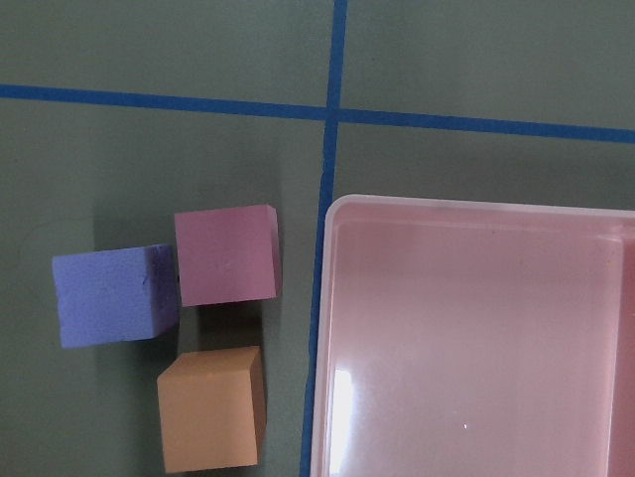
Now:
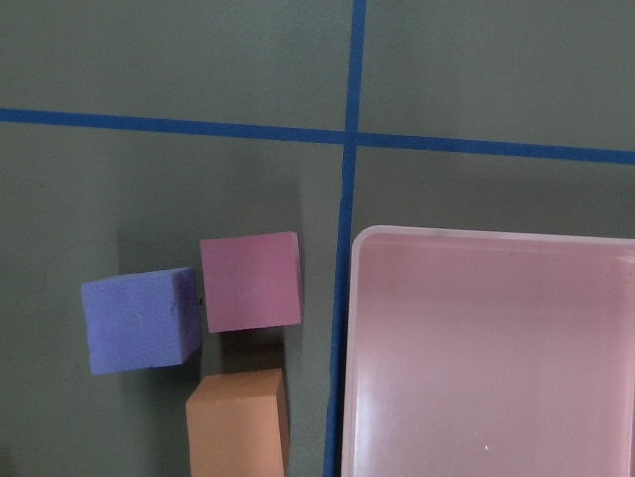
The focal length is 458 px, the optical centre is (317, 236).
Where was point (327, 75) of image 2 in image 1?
[308, 49]
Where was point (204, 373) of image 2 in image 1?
[181, 350]
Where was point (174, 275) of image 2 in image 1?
[147, 249]
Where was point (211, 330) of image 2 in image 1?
[184, 304]
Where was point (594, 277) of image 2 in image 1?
[576, 257]
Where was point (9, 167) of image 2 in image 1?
out of view
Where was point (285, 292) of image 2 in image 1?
[260, 266]
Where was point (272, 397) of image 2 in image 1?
[246, 372]
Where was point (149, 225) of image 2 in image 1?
[126, 200]
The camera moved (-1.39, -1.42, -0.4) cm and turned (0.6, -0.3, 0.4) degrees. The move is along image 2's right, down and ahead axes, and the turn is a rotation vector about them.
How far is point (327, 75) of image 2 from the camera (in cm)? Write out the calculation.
Match in image 1: (308, 49)
Lens distortion: small
With the camera's turn undone = (308, 49) rotated by (-0.6, 0.3, -0.4) degrees = (309, 55)
Parallax in y = 55 − 75 = -20 px
Pixels from centre = 55 − 236 = -181 px
Depth = (focal length × move down − pixels from centre × move ahead) / parallax = (458 × (-1.42) − (-181) × (-0.4)) / (-20) = (-650.36 − 72.4) / (-20) = -722.76 / (-20) = 36.1 cm
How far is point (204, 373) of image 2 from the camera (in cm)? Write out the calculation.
Match in image 1: (181, 350)
Lens distortion: small
With the camera's turn undone = (181, 350) rotated by (-0.6, 0.3, -0.4) degrees = (184, 356)
Parallax in x = 184 − 204 = -20 px
Pixels from centre = 184 − 317 = -133 px
Depth = (focal length × move right − pixels from centre × move ahead) / parallax = (458 × (-1.39) − (-133) × (-0.4)) / (-20) = (-636.62 − 53.2) / (-20) = -689.82 / (-20) = 34.5 cm
